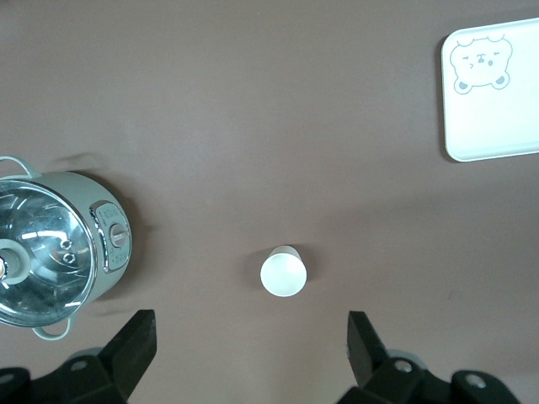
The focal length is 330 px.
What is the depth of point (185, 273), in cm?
64.2
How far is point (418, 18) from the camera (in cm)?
55.2
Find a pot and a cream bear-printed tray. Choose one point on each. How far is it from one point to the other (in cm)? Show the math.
Pot: pixel (66, 241), depth ≈ 54.1 cm
Cream bear-printed tray: pixel (489, 62), depth ≈ 55.6 cm
Offset in the image plane ≈ 78.1 cm
Depth offset = 55.6 − 54.1 = 1.5 cm
Total distance = √(offset in the image plane² + depth offset²) = √(78.1² + 1.5²) = 78.1 cm
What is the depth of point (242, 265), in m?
0.634
